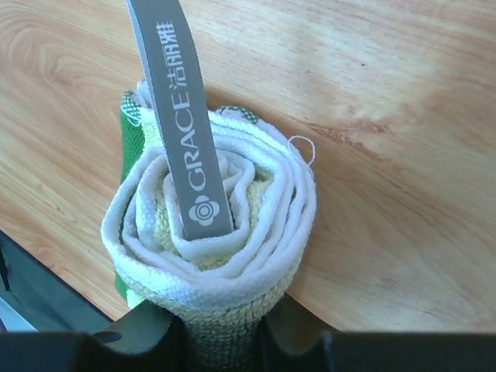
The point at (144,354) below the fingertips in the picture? Yes.
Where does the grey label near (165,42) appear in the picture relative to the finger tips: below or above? Above.
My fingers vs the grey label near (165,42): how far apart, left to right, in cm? Left: 1.3 centimeters.
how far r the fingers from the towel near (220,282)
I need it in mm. 61 millimeters.
